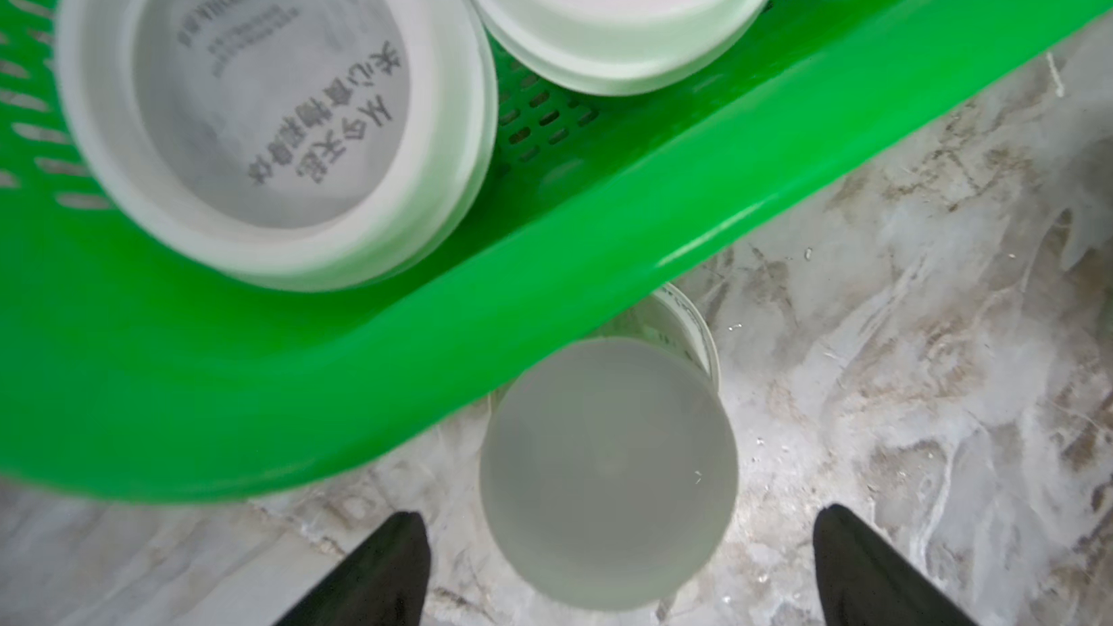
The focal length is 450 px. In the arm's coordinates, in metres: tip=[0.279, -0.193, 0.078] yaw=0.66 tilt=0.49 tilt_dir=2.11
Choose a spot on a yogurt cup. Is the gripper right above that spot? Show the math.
Yogurt cup: pixel (278, 78)
Going straight down, the gripper lands at: (620, 531)
Error right in the image ≈ -0.064 m
Error up in the image ≈ 0.085 m
Image right, in the arm's axes = (cos(yaw), sin(yaw)) = (cos(0.66), sin(0.66)) = (0.790, 0.613)
Image up, in the arm's axes = (-sin(yaw), cos(yaw)) = (-0.613, 0.790)
Move = error right × image right + error up × image up = -0.064 × (0.790, 0.613) + 0.085 × (-0.613, 0.790) = (-0.103, 0.028) m
New position = tip + move = (0.279, -0.193) + (-0.103, 0.028) = (0.176, -0.165) m
Distance to move = √((-0.103)² + 0.028²) = 0.107 m
Lined up (within 0.02 m)? 0.107 ≥ 0.02, so no
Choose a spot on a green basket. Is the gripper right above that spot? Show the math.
Green basket: pixel (165, 382)
Going straight down, the gripper lands at: (620, 531)
Error right in the image ≈ -0.074 m
Error up in the image ≈ 0.035 m
Image right, in the arm's axes = (cos(yaw), sin(yaw)) = (cos(0.66), sin(0.66)) = (0.790, 0.613)
Image up, in the arm's axes = (-sin(yaw), cos(yaw)) = (-0.613, 0.790)
Move = error right × image right + error up × image up = -0.074 × (0.790, 0.613) + 0.035 × (-0.613, 0.790) = (-0.080, -0.018) m
New position = tip + move = (0.279, -0.193) + (-0.080, -0.018) = (0.199, -0.211) m
Distance to move = √((-0.080)² + (-0.018)²) = 0.082 m
Lined up (within 0.02 m)? 0.082 ≥ 0.02, so no
